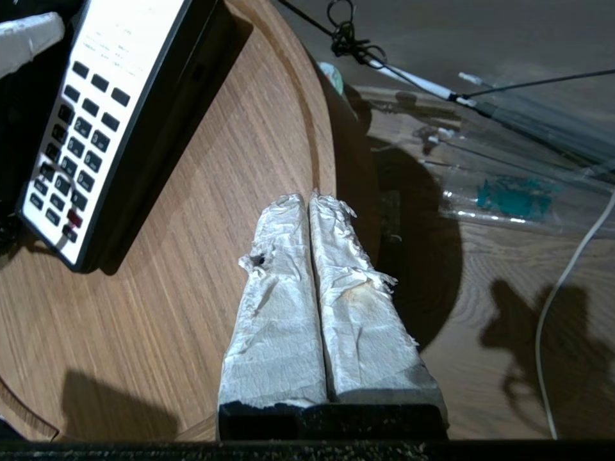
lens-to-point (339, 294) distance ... 8.8 cm
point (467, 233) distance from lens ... 76.9 cm
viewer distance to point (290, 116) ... 25.3 cm
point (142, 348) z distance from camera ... 29.8 cm
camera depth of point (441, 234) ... 78.6 cm
